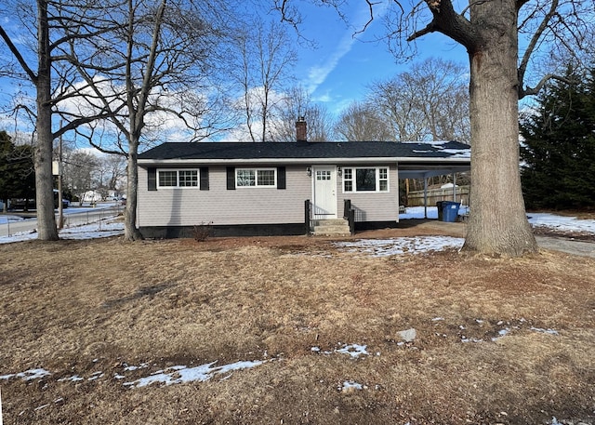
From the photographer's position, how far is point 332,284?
484cm

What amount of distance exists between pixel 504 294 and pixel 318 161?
27.5 ft

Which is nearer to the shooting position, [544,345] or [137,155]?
[544,345]

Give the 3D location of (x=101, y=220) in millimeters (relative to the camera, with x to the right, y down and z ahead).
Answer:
(-13641, 583, 22844)

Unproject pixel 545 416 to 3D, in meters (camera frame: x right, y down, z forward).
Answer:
(1.51, 1.24, 2.00)

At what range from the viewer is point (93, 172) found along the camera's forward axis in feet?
227

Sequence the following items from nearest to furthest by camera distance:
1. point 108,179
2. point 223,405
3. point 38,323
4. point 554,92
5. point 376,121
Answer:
point 223,405 → point 38,323 → point 554,92 → point 376,121 → point 108,179

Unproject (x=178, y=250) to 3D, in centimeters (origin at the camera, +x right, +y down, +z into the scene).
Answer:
(-307, 99, 848)

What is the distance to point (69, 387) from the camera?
2414 mm

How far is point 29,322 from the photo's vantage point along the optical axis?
12.2 feet

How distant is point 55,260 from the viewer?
725 centimetres

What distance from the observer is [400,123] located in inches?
1228

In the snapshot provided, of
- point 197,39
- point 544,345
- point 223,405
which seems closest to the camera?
point 223,405

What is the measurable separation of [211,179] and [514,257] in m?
9.47

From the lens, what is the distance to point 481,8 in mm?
5703

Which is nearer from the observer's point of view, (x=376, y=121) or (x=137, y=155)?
(x=137, y=155)

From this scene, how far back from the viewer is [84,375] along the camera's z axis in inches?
102

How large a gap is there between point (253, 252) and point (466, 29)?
231 inches

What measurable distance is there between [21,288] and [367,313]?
5229 mm

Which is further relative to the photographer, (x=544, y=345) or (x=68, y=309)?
(x=68, y=309)

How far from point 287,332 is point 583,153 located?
17.5 m

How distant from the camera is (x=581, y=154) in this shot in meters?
14.7

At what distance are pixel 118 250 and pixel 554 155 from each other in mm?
19285
